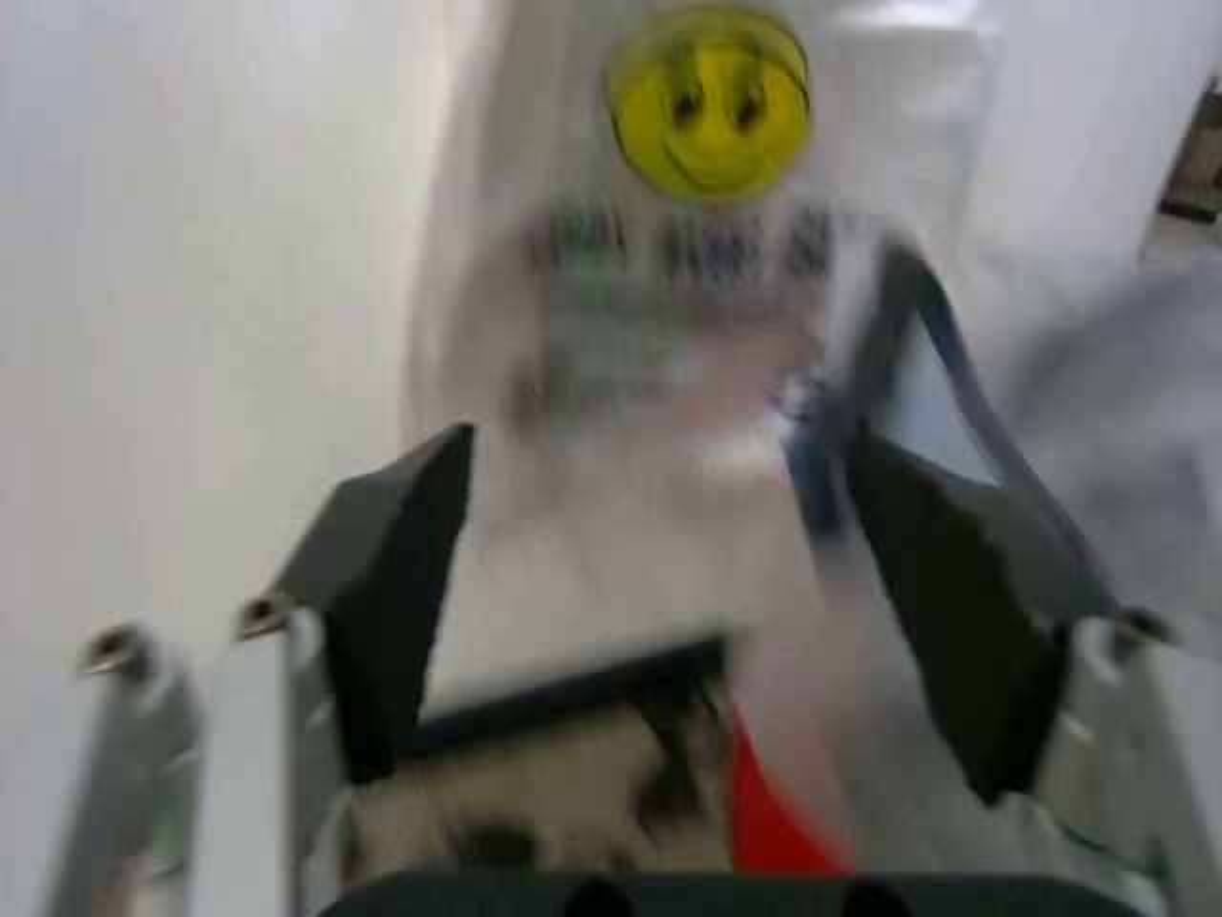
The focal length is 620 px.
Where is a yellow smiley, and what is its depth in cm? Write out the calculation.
Position in the image: (707, 90)
Opposite edges: (615, 126), (806, 85)
Size in the image = sqrt((806 - 615)^2 + (126 - 85)^2) = 195 px
True size: about 10.1 cm
Distance = focal length * true size / size in the image = 620 * 10.1 / 195 = 32.1 cm
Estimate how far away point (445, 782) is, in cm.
46.8
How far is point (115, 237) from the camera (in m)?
0.282
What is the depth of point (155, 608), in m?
0.354
